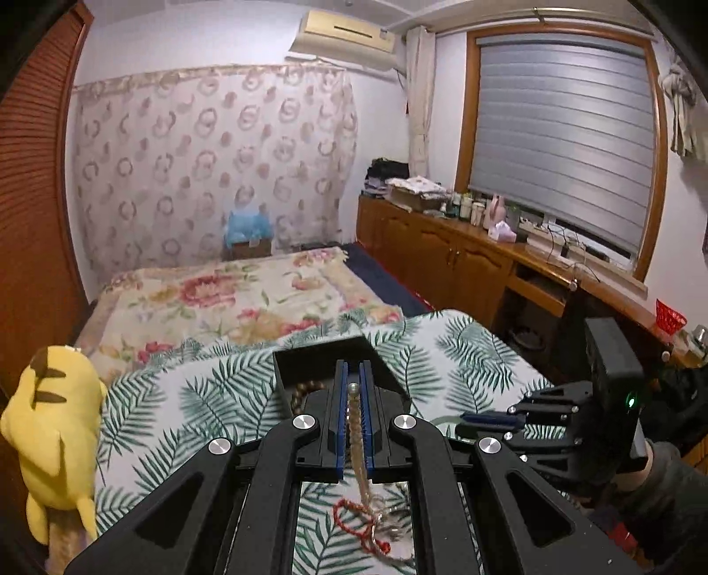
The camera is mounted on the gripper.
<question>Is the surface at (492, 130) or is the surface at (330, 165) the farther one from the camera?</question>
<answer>The surface at (330, 165)</answer>
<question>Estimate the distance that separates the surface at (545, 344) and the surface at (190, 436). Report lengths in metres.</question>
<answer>1.81 m</answer>
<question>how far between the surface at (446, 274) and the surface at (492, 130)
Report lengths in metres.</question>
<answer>1.16 m</answer>
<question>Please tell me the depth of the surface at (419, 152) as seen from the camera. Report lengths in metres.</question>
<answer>1.96 m</answer>
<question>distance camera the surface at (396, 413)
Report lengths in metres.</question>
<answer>0.08 m</answer>
